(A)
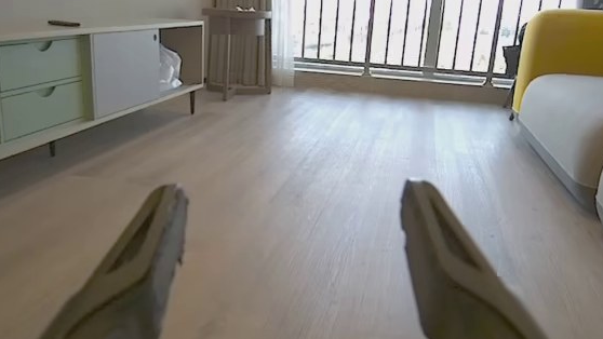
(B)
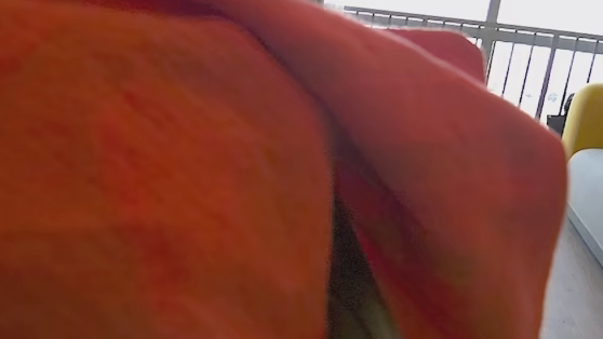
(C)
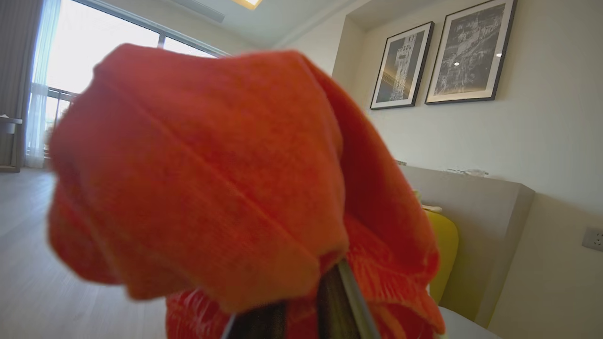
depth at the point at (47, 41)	7.6 feet
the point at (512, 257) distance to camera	3.4 feet
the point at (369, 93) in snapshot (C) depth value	6.9 feet
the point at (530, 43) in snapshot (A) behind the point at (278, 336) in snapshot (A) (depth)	5.2 feet
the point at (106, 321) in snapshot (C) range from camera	2.8 feet
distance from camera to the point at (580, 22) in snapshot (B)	11.2 feet
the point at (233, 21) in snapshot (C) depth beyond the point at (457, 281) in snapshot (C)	6.6 feet
